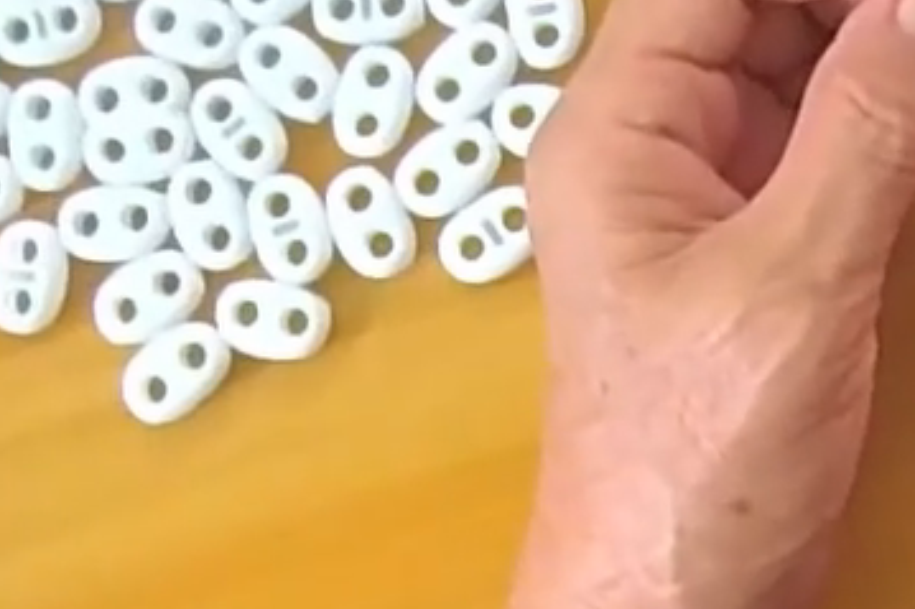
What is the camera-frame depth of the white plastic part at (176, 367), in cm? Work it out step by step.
Edges: (127, 410), (223, 338)
True span across the line of sight ≈ 2.4 cm
Span in the image = sqrt((223 - 127)^2 + (410 - 338)^2) = 120 px
Focal length ≈ 1520 px
Distance from the camera = focal length * true span / span in the image = 1520 * 2.4 / 120 = 30.4 cm
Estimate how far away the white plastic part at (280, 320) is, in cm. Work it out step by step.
Edges: (214, 320), (332, 320)
True span across the line of sight ≈ 2.3 cm
Span in the image = 332 - 214 = 118 px
Distance from the camera = focal length * true span / span in the image = 1520 * 2.3 / 118 = 29.6 cm
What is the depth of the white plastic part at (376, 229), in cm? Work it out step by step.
Edges: (369, 166), (369, 279)
True span across the line of sight ≈ 2.2 cm
Span in the image = 279 - 166 = 113 px
Distance from the camera = focal length * true span / span in the image = 1520 * 2.2 / 113 = 29.6 cm
